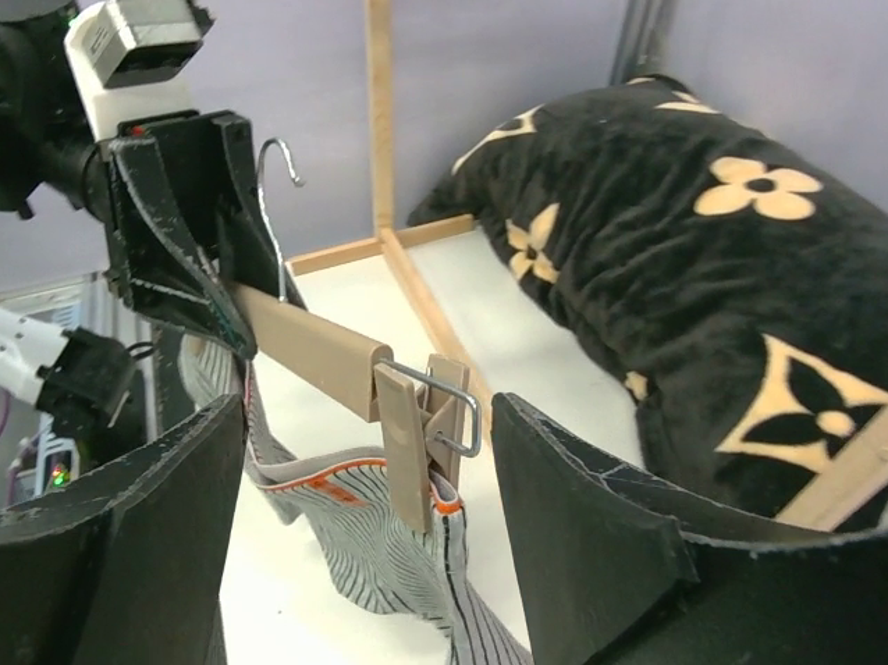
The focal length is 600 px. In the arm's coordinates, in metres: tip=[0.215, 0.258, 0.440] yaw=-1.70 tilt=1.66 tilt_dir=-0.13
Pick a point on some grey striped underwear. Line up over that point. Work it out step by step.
Grey striped underwear: pixel (361, 529)
Spot straight below the gripper: below the picture
Offset right in the picture ≈ -0.007 m
Offset up in the picture ≈ 0.027 m
Picture right, in the arm's axes = (cos(yaw), sin(yaw)) = (cos(-1.70), sin(-1.70)) = (-0.129, -0.992)
Picture up, in the arm's axes = (-sin(yaw), cos(yaw)) = (0.992, -0.129)
Move = offset right · picture right + offset up · picture up = -0.007 · (-0.129, -0.992) + 0.027 · (0.992, -0.129) = (0.028, 0.003) m
Goal = tip + move = (0.215, 0.258) + (0.028, 0.003) = (0.243, 0.261) m
Length of the move = √(0.028² + 0.003²) = 0.028 m
Lined up before the move (within 0.02 m)? 0.028 ≥ 0.02, so no
